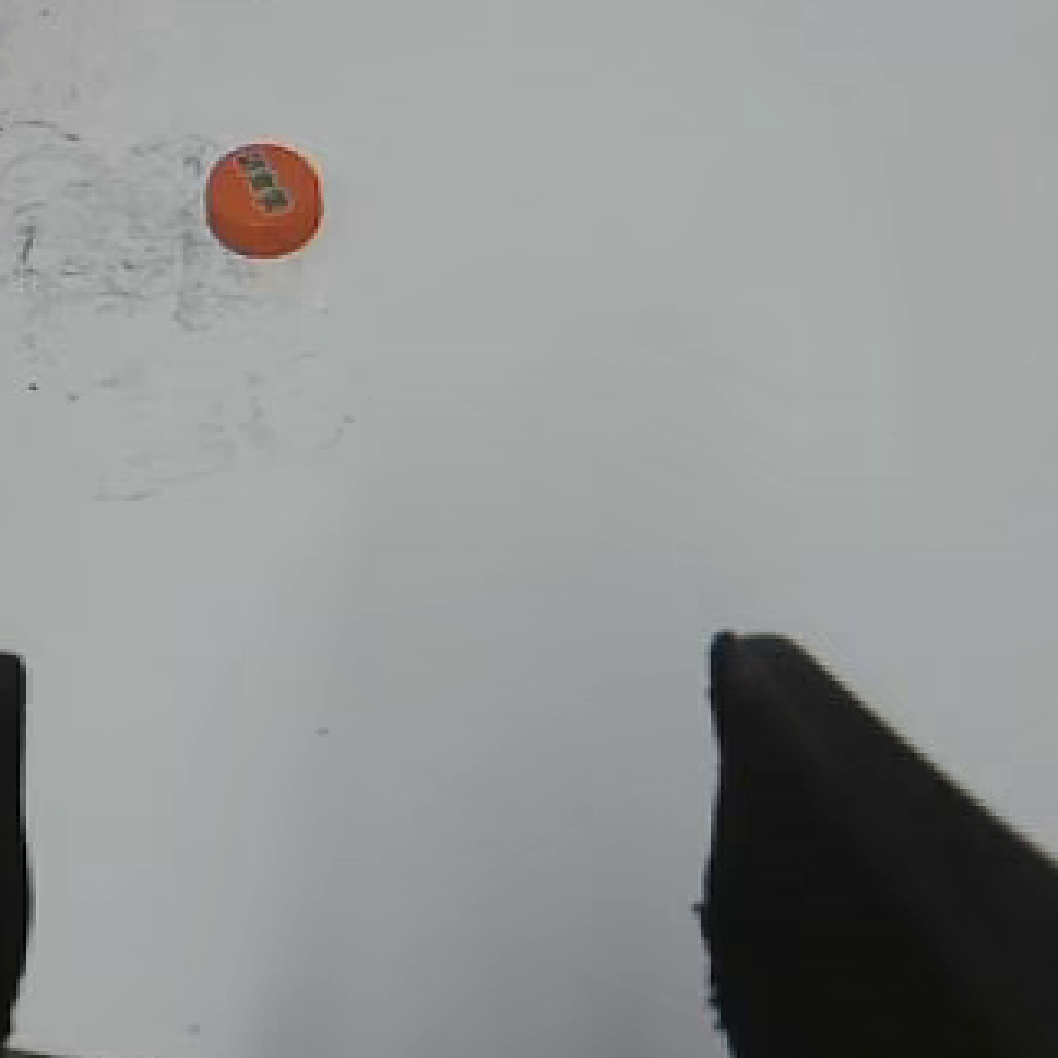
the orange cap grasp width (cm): 2.8
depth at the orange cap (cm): 40.4
